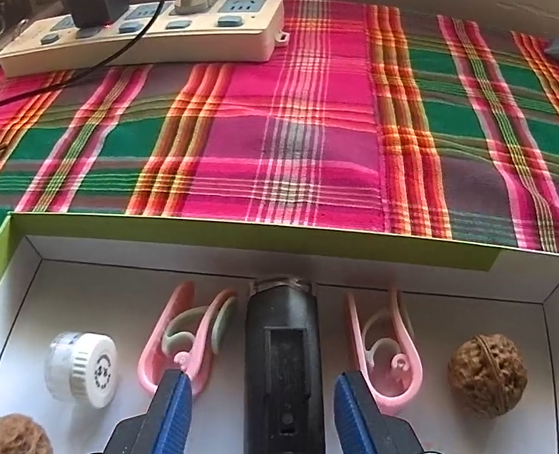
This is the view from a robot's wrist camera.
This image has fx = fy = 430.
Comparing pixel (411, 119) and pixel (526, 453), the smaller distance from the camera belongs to pixel (526, 453).
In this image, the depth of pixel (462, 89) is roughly 277mm.
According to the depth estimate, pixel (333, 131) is 240mm from the camera.
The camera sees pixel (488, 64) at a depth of 304mm.
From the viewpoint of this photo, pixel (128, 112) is 267mm away.
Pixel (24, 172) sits 238mm from the camera.
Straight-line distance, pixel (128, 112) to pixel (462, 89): 228mm.
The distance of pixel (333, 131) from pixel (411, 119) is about 54mm.
